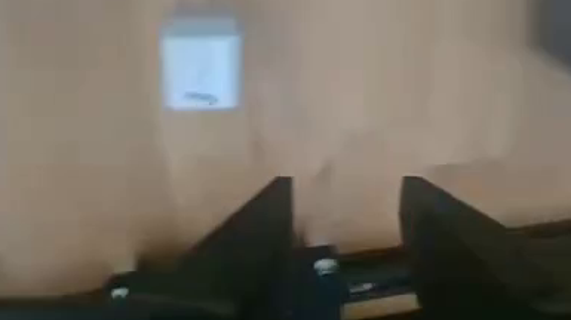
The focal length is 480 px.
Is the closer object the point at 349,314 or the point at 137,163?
the point at 137,163

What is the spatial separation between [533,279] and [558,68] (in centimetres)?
25.3

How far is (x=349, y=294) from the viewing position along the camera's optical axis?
30.4 cm

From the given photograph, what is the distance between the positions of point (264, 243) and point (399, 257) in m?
0.247

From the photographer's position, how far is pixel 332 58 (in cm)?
24.9

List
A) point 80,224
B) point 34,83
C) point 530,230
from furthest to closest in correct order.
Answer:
point 530,230
point 80,224
point 34,83

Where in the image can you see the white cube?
[203,68]

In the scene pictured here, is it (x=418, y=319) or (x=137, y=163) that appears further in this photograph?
(x=418, y=319)

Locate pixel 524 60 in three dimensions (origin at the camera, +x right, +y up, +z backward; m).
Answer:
(0.135, 0.056, -0.265)

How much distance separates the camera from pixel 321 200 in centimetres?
28.8

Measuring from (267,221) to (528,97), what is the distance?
9.81 inches

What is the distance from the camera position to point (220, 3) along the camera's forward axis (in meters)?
0.227

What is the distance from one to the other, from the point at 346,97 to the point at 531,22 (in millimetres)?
110

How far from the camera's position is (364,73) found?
0.836 feet

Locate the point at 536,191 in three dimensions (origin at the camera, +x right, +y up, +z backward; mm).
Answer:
(162, -20, -310)

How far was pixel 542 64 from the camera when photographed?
0.880 feet

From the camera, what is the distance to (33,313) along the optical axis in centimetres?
3.7

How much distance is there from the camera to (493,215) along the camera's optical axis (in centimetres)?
31.4
